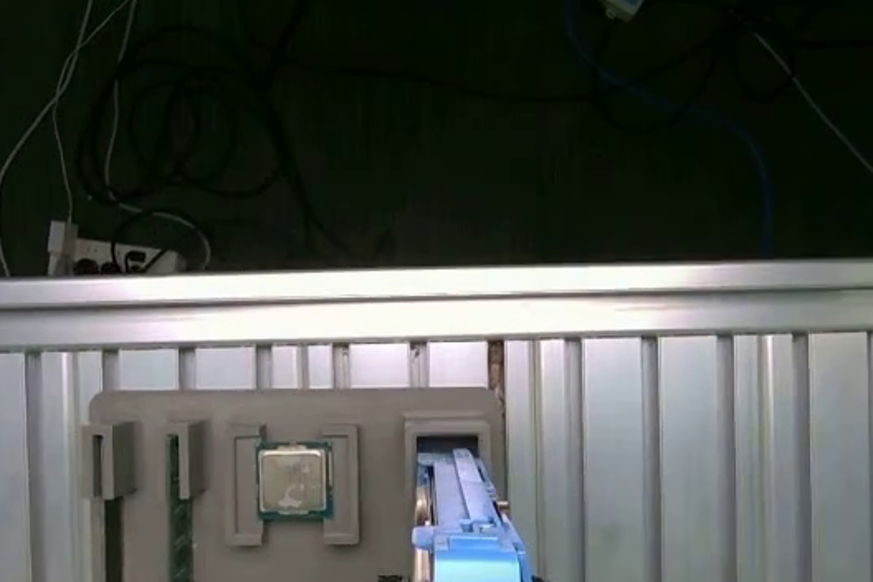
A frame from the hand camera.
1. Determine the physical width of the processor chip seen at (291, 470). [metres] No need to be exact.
0.03
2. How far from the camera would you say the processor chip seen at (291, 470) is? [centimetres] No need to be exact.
32
